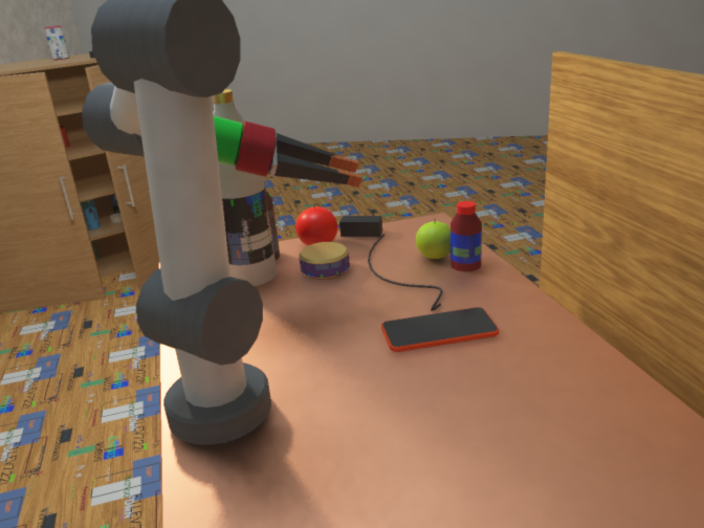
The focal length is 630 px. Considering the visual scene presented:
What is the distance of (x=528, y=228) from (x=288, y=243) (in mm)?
1873

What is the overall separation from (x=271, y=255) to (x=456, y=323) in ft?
1.144

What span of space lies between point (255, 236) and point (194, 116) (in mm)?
438

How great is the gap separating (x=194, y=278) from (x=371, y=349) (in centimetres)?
29.6

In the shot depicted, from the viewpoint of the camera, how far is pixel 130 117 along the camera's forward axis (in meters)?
0.727

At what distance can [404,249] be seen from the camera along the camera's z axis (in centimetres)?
114.7

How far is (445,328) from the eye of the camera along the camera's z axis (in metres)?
0.874

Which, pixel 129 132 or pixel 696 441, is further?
pixel 129 132

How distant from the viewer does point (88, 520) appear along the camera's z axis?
148.1cm

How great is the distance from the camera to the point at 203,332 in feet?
2.094

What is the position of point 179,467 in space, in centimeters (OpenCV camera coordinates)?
(-18.2, 21.6, 67.7)

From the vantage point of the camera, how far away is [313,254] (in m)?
1.073

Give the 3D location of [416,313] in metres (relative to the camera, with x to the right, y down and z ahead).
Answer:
(0.095, 0.073, 0.934)

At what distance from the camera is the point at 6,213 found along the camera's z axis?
7.645 feet

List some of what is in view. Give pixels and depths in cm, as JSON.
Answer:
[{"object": "box", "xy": [360, 225], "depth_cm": 120.7}, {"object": "bottle", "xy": [465, 238], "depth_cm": 102.2}, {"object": "can", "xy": [324, 260], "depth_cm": 104.8}]

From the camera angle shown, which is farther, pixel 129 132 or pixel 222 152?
pixel 222 152

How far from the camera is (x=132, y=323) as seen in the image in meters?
2.327

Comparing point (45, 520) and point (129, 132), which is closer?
point (129, 132)
